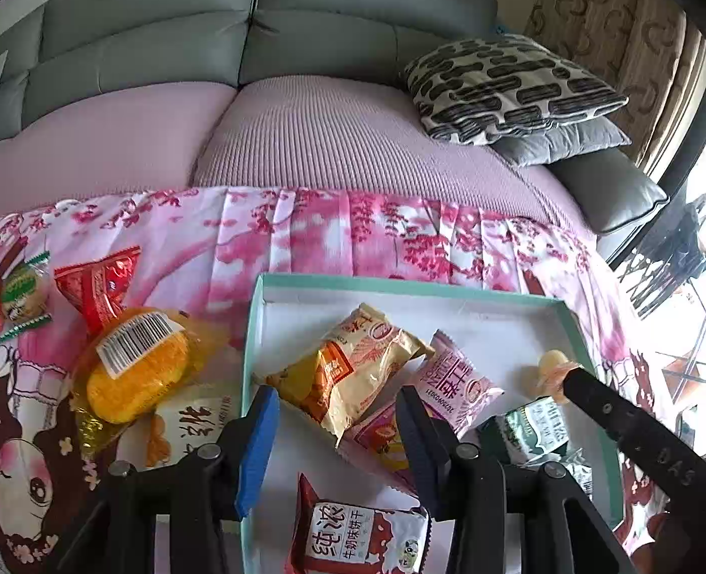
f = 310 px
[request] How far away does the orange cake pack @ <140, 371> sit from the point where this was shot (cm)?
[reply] About 13.3 centimeters.
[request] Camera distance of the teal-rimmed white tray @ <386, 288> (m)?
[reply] About 0.226 meters.
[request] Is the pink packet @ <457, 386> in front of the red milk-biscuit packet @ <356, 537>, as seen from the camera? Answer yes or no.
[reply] No.
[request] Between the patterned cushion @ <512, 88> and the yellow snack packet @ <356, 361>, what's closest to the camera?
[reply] The yellow snack packet.
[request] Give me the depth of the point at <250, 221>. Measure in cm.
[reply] About 27.3 centimeters.
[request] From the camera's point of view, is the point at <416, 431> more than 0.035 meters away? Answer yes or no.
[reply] Yes.
